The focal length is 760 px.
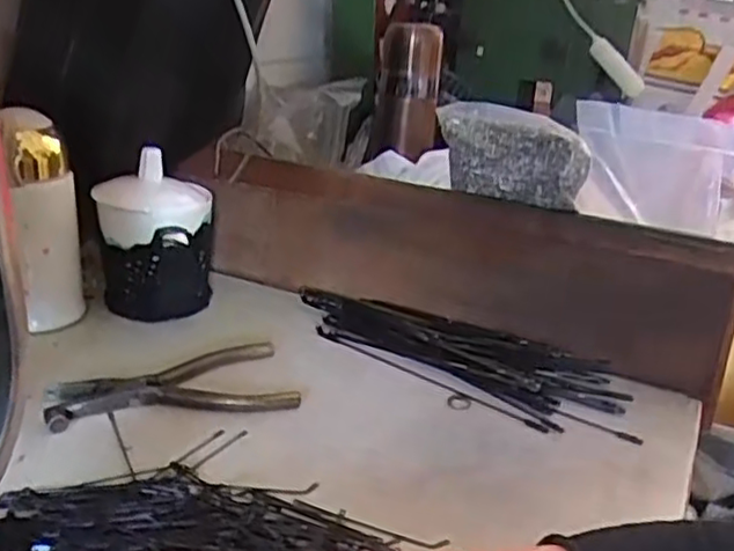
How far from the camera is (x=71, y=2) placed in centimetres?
56.1

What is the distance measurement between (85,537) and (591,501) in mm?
278

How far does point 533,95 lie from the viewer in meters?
1.06

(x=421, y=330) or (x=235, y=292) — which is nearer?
(x=421, y=330)

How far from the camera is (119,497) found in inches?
15.63

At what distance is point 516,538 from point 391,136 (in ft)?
1.61

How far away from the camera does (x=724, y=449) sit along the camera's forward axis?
29.32 inches

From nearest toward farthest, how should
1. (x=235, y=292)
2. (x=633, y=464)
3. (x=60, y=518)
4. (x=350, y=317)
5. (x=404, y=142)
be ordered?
(x=60, y=518) → (x=633, y=464) → (x=350, y=317) → (x=235, y=292) → (x=404, y=142)

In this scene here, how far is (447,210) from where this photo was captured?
0.61m

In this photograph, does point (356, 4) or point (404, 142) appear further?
point (356, 4)

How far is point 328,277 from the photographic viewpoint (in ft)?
2.20

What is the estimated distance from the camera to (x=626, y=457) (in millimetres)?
482

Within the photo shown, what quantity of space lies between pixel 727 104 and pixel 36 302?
1089 mm

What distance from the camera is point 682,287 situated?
1.807 ft

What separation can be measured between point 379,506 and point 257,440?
9.3 centimetres

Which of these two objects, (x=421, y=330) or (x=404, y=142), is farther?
(x=404, y=142)

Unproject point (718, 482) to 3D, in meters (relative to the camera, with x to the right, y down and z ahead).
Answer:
(0.340, 0.200, 0.732)

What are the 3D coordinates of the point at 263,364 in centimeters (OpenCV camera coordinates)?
(-7.5, 6.4, 54.6)

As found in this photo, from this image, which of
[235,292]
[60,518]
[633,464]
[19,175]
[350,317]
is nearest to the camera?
[60,518]

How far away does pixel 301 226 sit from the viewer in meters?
0.67

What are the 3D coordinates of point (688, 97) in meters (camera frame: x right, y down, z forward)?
(0.485, -0.268, 1.143)

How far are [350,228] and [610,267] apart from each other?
21.9 centimetres

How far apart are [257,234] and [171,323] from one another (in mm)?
117
